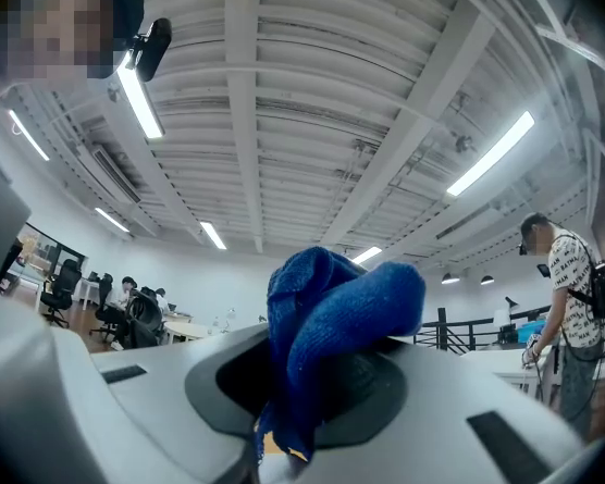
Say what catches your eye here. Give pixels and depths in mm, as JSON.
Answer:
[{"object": "cloth", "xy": [336, 310], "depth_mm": 72}]

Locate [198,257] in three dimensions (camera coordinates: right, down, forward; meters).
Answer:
(-2.596, 0.388, 3.707)

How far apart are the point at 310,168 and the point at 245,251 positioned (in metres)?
2.78

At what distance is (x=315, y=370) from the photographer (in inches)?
2.68

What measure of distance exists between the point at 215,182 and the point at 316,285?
2.88 metres

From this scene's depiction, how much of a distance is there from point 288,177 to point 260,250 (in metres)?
2.27

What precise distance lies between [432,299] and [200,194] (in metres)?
6.10

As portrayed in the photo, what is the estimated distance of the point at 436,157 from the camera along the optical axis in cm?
159.8

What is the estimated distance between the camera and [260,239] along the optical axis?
371.5 cm

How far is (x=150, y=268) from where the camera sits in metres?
3.31

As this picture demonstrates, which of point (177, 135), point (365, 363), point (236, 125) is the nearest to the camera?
point (365, 363)

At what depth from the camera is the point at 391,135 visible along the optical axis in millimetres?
1420

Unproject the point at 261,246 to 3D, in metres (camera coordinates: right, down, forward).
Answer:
(-1.004, 0.108, 3.973)

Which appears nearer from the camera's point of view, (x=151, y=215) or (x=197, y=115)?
(x=197, y=115)

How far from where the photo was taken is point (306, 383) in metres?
0.07

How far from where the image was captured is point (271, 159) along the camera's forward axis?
1942mm

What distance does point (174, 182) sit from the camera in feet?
7.78

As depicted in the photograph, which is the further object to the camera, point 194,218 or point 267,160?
point 194,218
